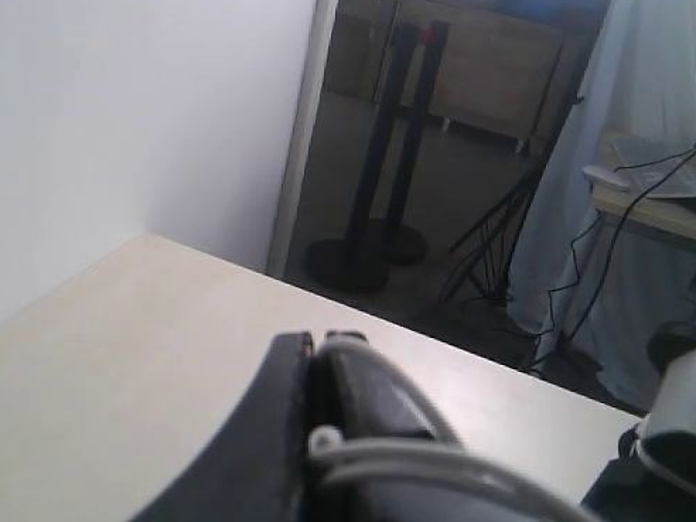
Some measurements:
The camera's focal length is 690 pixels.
Could you estimate how far the spot at pixel (x=272, y=517) is from the camera? Round it.
Answer: 3 inches
Depth-wise, how much farther is the spot at pixel (x=214, y=279) than the spot at pixel (x=324, y=384)?
[1] 62 inches [2] 32 inches
Answer: 2
Say the depth of the spot at pixel (x=379, y=255).
[1] 176 inches [2] 62 inches [3] 105 inches [4] 295 inches
Answer: 3
Using depth, how far is the spot at pixel (x=324, y=384) from the spot at pixel (x=214, y=279)?
[1] 53 inches [2] 86 inches [3] 139 inches [4] 32 inches
Answer: 4
I'd like the distance from the camera to the spot at pixel (x=552, y=214).
[1] 63 inches [2] 89 inches [3] 32 inches [4] 45 inches
Answer: 2
Which has the larger distance to the camera, the spot at pixel (x=522, y=188) or the spot at pixel (x=99, y=341)?
[1] the spot at pixel (x=522, y=188) [2] the spot at pixel (x=99, y=341)
Answer: 1
From the spot at pixel (x=552, y=214), how far is the spot at pixel (x=272, y=517)?
[1] 128 inches [2] 90 inches
Answer: 2
